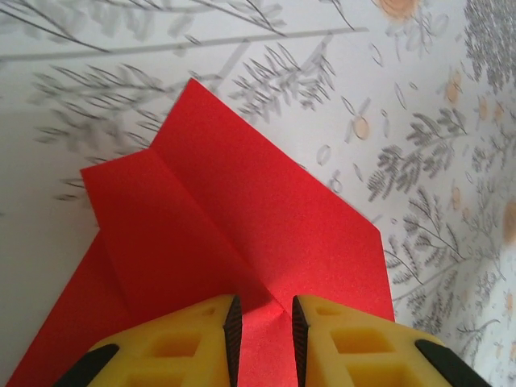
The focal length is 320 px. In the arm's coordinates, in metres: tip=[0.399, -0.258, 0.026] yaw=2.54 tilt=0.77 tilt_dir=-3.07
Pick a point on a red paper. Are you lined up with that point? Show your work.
Red paper: pixel (206, 214)
Going straight down, the gripper lands at: (252, 302)
Gap right in the image ≈ -0.016 m
Gap up in the image ≈ 0.029 m
Image right, in the arm's axes = (cos(yaw), sin(yaw)) = (cos(2.54), sin(2.54)) = (-0.824, 0.566)
Image up, in the arm's axes = (-sin(yaw), cos(yaw)) = (-0.566, -0.824)
Move = gap right × image right + gap up × image up = -0.016 × (-0.824, 0.566) + 0.029 × (-0.566, -0.824) = (-0.003, -0.033) m
Goal = tip + move = (0.399, -0.258) + (-0.003, -0.033) = (0.396, -0.291) m
Length of the move = √((-0.003)² + (-0.033)²) = 0.033 m
Lined up (within 0.02 m)? 0.033 ≥ 0.02, so no
